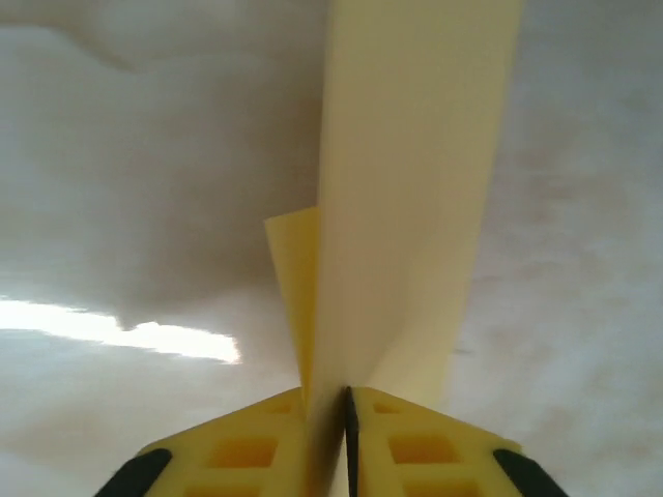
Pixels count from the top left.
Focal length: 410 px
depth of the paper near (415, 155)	12.3 cm
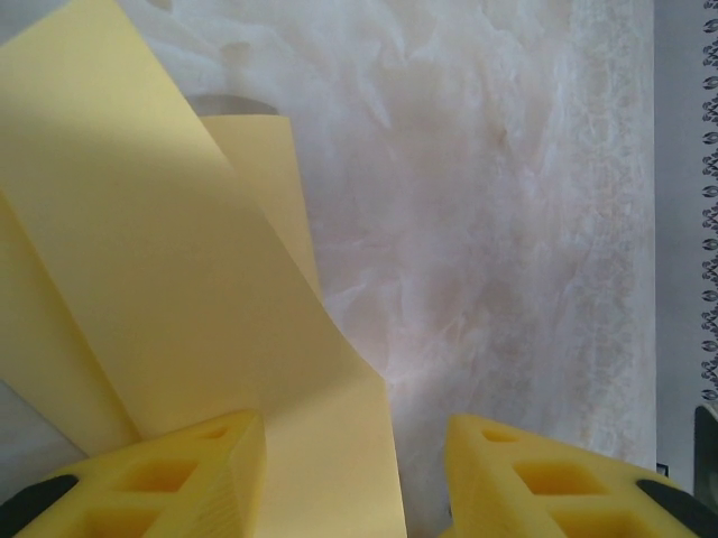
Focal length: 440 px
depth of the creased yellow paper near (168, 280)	8.2 cm
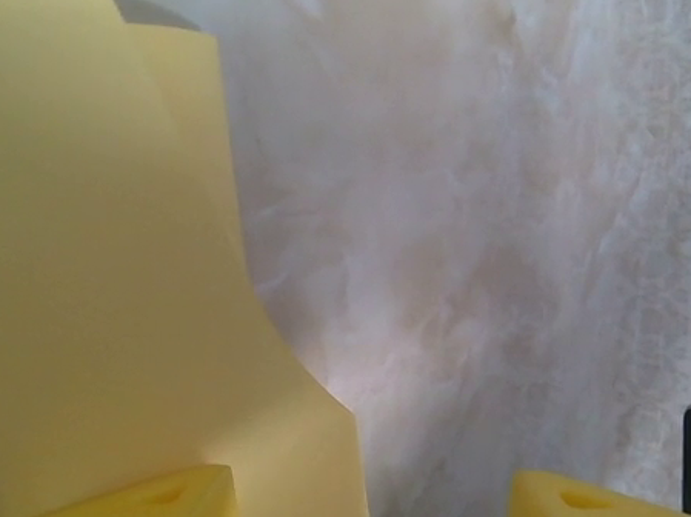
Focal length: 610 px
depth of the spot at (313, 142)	11.7 cm
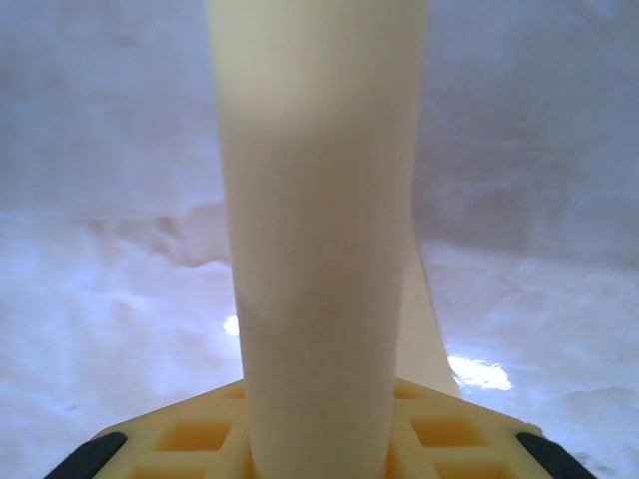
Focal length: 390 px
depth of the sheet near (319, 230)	4.8 cm
